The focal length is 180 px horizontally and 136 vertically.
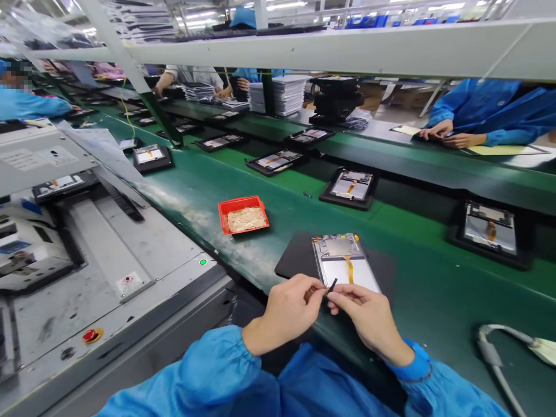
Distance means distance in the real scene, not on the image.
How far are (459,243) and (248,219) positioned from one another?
561 mm

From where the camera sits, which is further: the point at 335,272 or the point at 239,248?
the point at 239,248

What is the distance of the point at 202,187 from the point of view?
0.702 metres

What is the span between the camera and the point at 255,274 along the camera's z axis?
438mm

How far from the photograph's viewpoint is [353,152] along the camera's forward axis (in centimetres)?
83.4

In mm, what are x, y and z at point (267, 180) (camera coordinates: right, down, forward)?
(-42, -142, 703)

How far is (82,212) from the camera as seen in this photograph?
0.704 meters

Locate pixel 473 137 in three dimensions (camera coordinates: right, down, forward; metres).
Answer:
(0.868, -0.415, 0.808)

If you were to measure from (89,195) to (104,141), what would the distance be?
1.585 feet

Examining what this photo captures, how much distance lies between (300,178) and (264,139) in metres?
0.452

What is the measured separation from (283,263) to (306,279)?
0.136 meters

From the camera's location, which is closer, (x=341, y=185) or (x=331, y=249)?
(x=331, y=249)

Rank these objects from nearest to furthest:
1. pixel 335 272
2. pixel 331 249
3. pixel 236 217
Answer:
pixel 335 272 < pixel 331 249 < pixel 236 217

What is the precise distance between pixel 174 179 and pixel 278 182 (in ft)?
1.423

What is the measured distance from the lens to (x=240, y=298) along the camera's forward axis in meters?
0.610

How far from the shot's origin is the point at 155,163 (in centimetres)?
83.4

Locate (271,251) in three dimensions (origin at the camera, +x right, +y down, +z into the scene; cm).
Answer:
(-1.7, 14.8, 48.4)

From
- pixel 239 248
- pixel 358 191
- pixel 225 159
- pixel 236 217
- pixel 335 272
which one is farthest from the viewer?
pixel 225 159

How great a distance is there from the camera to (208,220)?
1.906 feet

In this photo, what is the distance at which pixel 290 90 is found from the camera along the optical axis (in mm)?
1112

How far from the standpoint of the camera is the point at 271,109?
47.60 inches

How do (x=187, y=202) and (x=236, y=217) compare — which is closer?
(x=236, y=217)

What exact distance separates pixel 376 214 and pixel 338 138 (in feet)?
2.128
